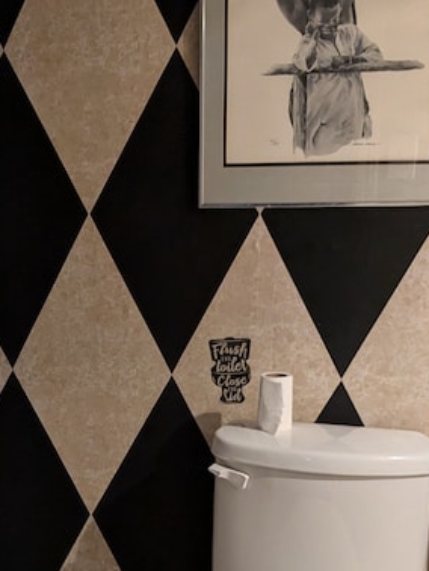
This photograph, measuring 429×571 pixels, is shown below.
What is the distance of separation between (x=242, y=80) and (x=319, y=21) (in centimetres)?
19

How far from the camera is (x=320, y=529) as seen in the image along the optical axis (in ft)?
6.59

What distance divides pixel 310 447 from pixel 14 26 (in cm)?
110

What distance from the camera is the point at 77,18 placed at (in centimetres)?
224

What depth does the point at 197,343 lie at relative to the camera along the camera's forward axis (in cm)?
227

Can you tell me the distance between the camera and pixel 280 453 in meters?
2.02

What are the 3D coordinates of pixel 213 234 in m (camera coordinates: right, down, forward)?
(0.00, -0.11, 2.26)

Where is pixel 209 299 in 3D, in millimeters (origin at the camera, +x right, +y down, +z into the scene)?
(-12, 33, 2264)

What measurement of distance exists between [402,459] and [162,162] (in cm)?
81

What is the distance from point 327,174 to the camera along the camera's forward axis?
221 cm

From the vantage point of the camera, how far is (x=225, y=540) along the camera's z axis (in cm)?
211

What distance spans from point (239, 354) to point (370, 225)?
1.27 feet

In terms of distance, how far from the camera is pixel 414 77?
2.17 meters

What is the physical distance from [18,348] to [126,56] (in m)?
0.68

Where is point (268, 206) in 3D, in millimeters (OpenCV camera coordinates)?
(112, -165, 2235)

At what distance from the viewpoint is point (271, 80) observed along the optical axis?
220 centimetres

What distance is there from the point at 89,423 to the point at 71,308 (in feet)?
0.88

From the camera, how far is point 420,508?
202 cm
